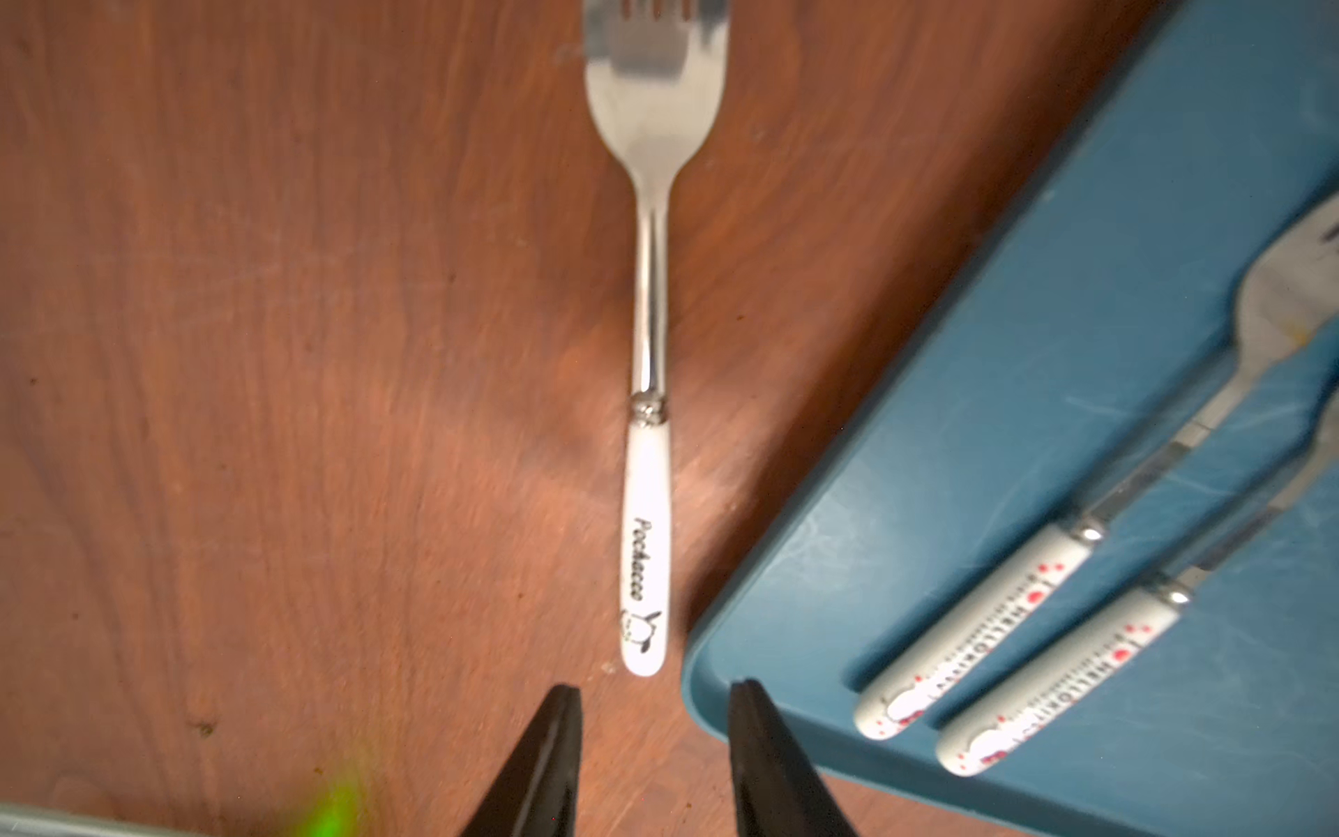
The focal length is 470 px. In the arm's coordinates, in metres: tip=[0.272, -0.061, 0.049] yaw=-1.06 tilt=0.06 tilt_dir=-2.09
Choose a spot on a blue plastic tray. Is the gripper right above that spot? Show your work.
Blue plastic tray: pixel (1076, 326)
Going straight down, the gripper lands at: (660, 575)
Gap right in the image ~ 0.087 m
Gap up in the image ~ 0.059 m
Image right, in the arm's axes = (cos(yaw), sin(yaw)) = (cos(-1.06), sin(-1.06)) = (0.489, -0.872)
Image up, in the arm's axes = (-sin(yaw), cos(yaw)) = (0.872, 0.489)
Move = gap right * image right + gap up * image up = 0.087 * (0.489, -0.872) + 0.059 * (0.872, 0.489) = (0.094, -0.047) m
Target = tip + move = (0.272, -0.061) + (0.094, -0.047) = (0.366, -0.108) m
Length of the move = sqrt(0.094**2 + (-0.047)**2) = 0.105 m
Lined up (within 0.02 m)? 0.105 >= 0.02, so no
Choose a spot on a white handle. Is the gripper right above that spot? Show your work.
White handle: pixel (1006, 597)
Going straight down, the gripper lands at: (660, 575)
Gap right in the image ~ 0.088 m
Gap up in the image ~ -0.005 m
Image right, in the arm's axes = (cos(yaw), sin(yaw)) = (cos(-1.06), sin(-1.06)) = (0.489, -0.872)
Image up, in the arm's axes = (-sin(yaw), cos(yaw)) = (0.872, 0.489)
Move = gap right * image right + gap up * image up = 0.088 * (0.489, -0.872) + (-0.005) * (0.872, 0.489) = (0.039, -0.079) m
Target = tip + move = (0.272, -0.061) + (0.039, -0.079) = (0.311, -0.140) m
Length of the move = sqrt(0.039**2 + (-0.079)**2) = 0.088 m
Lined up (within 0.02 m)? 0.088 >= 0.02, so no
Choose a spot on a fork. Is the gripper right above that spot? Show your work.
Fork: pixel (653, 44)
Going straight down, the gripper lands at: (660, 575)
Gap right in the image ~ 0.000 m
Gap up in the image ~ 0.103 m
Image right, in the arm's axes = (cos(yaw), sin(yaw)) = (cos(-1.06), sin(-1.06)) = (0.489, -0.872)
Image up, in the arm's axes = (-sin(yaw), cos(yaw)) = (0.872, 0.489)
Move = gap right * image right + gap up * image up = 0.000 * (0.489, -0.872) + 0.103 * (0.872, 0.489) = (0.090, 0.050) m
Target = tip + move = (0.272, -0.061) + (0.090, 0.050) = (0.362, -0.011) m
Length of the move = sqrt(0.090**2 + 0.050**2) = 0.103 m
Lined up (within 0.02 m)? 0.103 >= 0.02, so no
